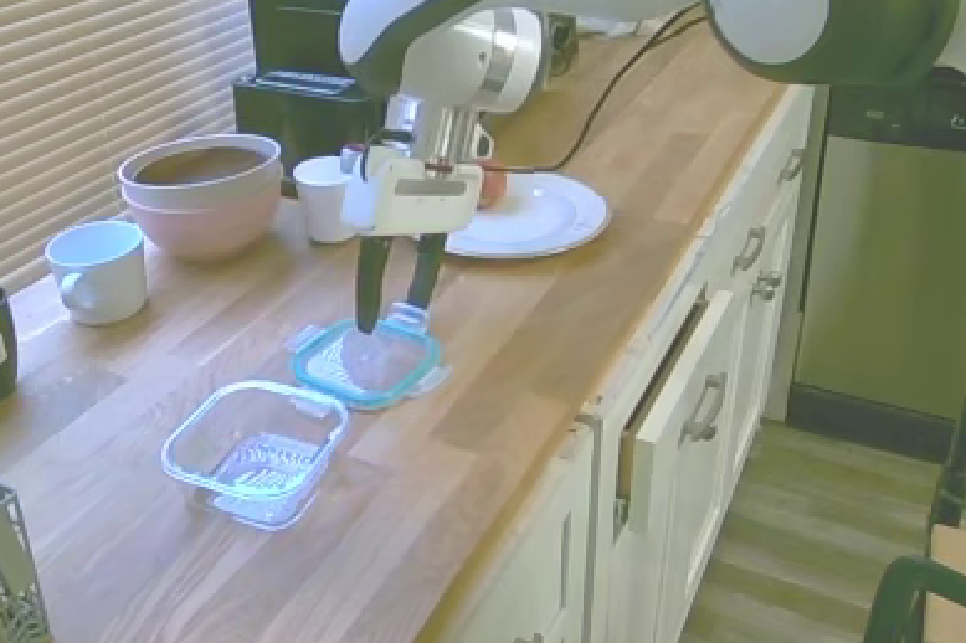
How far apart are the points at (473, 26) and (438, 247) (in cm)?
27.0
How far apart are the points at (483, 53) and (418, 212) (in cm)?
18.9
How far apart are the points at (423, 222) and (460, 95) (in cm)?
16.4
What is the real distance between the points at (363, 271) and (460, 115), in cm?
17.2
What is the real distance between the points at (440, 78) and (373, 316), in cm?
24.8
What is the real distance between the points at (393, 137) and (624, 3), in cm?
30.0
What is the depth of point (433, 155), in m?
0.906
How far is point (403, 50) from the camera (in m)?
0.765
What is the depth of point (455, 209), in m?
0.991
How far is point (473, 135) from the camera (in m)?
0.935
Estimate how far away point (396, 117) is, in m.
0.915
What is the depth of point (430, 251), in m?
0.995
